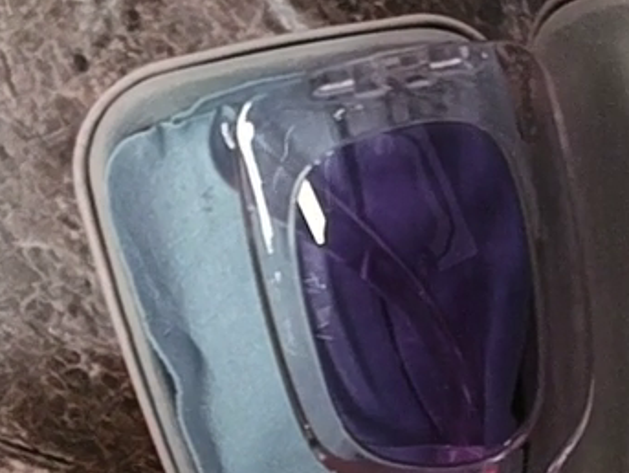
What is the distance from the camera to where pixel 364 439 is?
0.088 meters

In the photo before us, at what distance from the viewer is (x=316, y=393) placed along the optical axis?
3.43 inches

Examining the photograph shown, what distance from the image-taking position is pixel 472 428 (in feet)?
0.297

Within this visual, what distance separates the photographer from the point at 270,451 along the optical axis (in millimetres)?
103

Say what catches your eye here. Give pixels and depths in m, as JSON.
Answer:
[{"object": "sunglasses", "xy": [419, 286], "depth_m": 0.087}, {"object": "light-blue cloth", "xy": [189, 286], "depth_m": 0.094}]

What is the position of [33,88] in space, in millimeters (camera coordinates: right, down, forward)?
(-44, -23, 91)

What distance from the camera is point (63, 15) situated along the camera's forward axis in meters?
0.090

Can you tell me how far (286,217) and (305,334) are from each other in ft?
0.054

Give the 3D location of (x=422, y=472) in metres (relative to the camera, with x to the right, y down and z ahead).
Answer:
(0.016, 0.035, 0.088)

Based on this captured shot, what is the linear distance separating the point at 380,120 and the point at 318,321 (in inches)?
1.13

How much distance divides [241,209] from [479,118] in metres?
0.037

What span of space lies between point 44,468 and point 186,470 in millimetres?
28

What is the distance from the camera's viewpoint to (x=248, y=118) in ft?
0.285

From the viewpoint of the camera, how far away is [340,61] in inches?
3.40

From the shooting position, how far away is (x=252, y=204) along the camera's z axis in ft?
0.282
